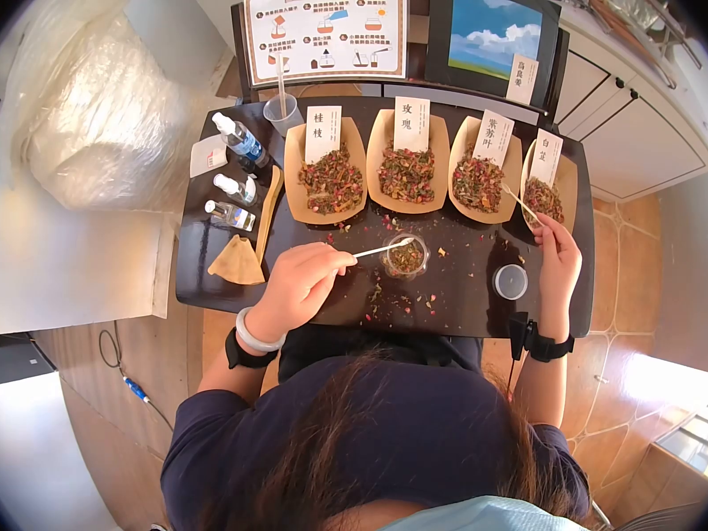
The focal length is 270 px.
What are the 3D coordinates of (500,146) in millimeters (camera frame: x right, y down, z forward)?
(244, -200, 374)

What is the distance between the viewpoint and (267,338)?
11.21 inches

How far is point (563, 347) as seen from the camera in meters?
0.270

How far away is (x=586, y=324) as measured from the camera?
37.1 cm

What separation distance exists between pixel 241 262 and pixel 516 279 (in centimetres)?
44.6

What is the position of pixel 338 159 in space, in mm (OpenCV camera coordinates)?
(-23, -166, 405)

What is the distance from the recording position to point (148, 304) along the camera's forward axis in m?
1.125

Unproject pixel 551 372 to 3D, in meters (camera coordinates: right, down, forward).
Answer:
(0.267, 0.141, 0.273)

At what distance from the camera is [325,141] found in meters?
0.402

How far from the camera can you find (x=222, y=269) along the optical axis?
414 millimetres

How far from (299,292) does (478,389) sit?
0.196 m

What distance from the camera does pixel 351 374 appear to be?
22.5cm

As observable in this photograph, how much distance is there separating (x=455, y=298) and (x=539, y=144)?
0.308m

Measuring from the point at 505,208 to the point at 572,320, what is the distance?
25.9cm

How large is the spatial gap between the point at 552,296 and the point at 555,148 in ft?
0.904

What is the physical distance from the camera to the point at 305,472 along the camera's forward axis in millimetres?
137

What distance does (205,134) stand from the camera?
0.449m

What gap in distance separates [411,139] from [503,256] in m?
0.278
